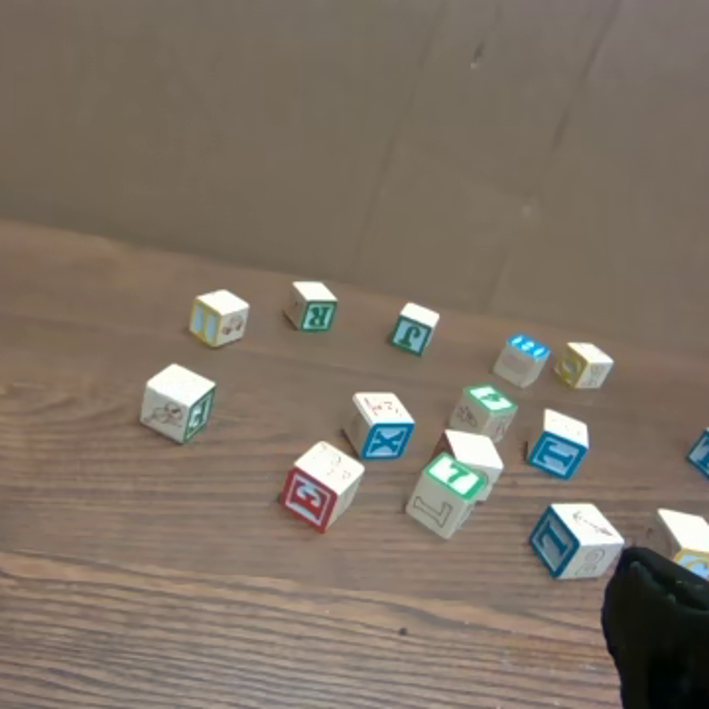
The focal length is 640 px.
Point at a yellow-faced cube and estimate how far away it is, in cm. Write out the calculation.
Pixel: (583, 367)
Edges: (563, 353), (603, 379)
Apparent size = sqrt((603 - 563)**2 + (379 - 353)**2) = 48 px
Physical size ~ 3.9 cm
Depth = focal length * physical size / apparent size = 640 * 3.9 / 48 = 52.0 cm
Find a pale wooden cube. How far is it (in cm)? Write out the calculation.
Pixel: (219, 312)
Edges: (214, 346), (223, 290)
Apparent size = sqrt((223 - 214)**2 + (346 - 290)**2) = 57 px
Physical size ~ 4.2 cm
Depth = focal length * physical size / apparent size = 640 * 4.2 / 57 = 47.2 cm
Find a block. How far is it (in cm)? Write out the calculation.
Pixel: (574, 540)
Edges: (546, 510), (601, 572)
Apparent size = sqrt((601 - 546)**2 + (572 - 510)**2) = 83 px
Physical size ~ 4.3 cm
Depth = focal length * physical size / apparent size = 640 * 4.3 / 83 = 33.2 cm
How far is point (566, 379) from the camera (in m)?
0.556
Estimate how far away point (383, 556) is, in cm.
33.4
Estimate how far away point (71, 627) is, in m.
0.260
